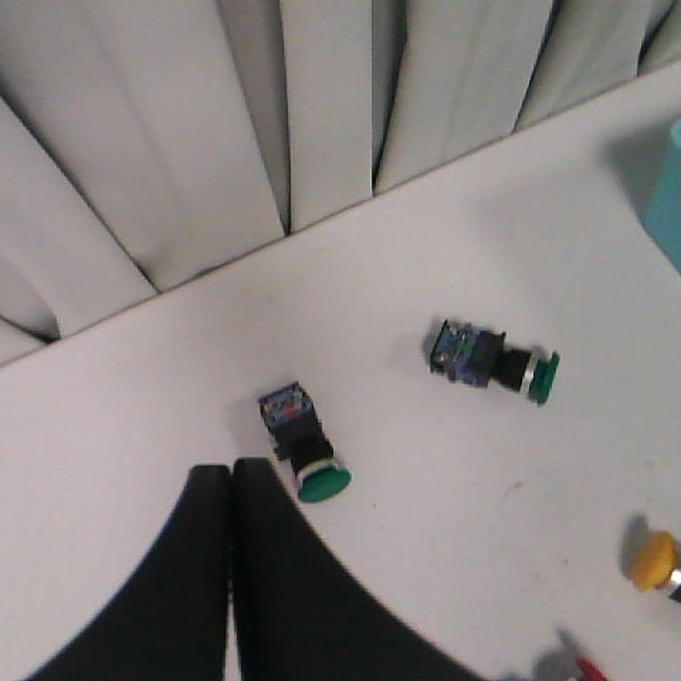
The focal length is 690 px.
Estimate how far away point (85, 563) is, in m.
0.50
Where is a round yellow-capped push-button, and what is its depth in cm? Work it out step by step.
Location: (657, 559)
Edges: (638, 589), (672, 536)
Apparent span = √((672 − 638)² + (589 − 536)²) = 63 px
Actual span ≈ 3.6 cm
Distance = focal length × actual span / apparent span = 690 × 3.6 / 63 = 39.4 cm
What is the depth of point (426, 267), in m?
0.54
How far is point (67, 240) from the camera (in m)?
0.44
